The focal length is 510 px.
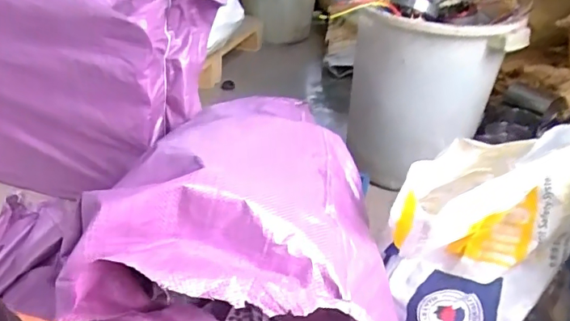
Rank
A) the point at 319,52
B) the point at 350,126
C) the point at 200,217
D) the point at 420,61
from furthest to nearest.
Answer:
the point at 319,52 > the point at 350,126 > the point at 420,61 > the point at 200,217

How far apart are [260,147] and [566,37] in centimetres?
121.8

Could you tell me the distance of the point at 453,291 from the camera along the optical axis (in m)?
0.750

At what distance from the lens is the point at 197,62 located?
1.219m

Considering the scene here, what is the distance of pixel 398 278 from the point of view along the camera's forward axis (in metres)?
0.810

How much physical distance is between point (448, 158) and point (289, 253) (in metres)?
0.288

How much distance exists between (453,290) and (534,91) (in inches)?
39.69

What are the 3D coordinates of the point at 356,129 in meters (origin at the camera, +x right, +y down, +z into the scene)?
(0.209, -0.091, 1.531)

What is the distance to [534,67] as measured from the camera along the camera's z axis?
159.9cm

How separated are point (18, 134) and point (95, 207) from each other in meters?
0.781

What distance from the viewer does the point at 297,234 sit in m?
0.540

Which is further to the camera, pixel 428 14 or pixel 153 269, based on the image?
pixel 428 14

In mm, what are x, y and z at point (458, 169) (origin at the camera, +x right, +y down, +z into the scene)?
(245, 13, 741)

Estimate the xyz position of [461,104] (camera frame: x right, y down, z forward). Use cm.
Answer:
(44.3, -14.1, 132.6)

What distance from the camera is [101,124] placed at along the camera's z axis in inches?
42.88

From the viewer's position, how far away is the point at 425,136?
141.0 centimetres

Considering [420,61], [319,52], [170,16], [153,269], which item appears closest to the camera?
[153,269]

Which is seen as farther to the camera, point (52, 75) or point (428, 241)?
point (52, 75)

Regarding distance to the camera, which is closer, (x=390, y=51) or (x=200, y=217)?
(x=200, y=217)

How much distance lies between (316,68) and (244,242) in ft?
5.422

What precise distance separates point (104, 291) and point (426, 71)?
937mm

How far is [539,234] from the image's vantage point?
2.302 feet

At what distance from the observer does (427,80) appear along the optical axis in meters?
1.243
